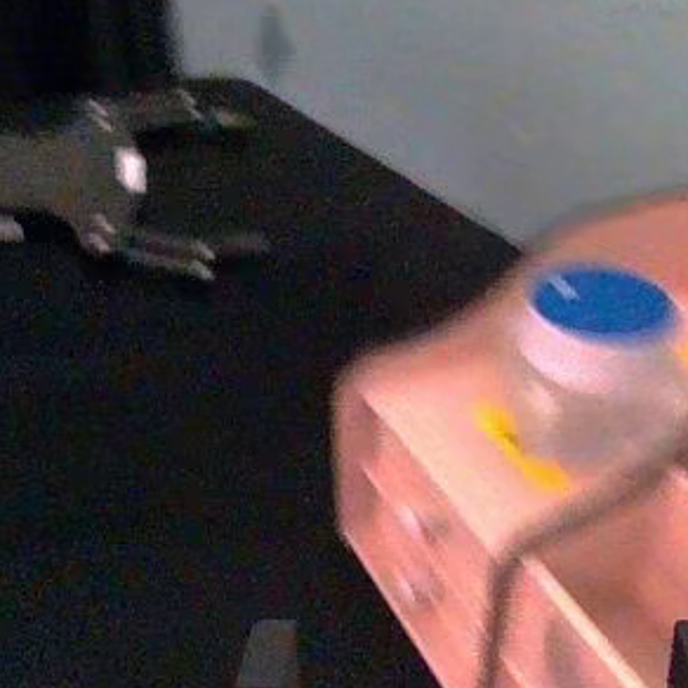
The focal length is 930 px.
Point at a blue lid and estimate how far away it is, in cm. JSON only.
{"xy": [618, 307], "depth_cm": 31.6}
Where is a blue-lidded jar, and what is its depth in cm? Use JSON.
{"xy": [597, 373], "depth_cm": 30.7}
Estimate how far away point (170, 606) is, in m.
0.378
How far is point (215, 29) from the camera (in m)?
0.935
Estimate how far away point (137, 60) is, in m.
1.001
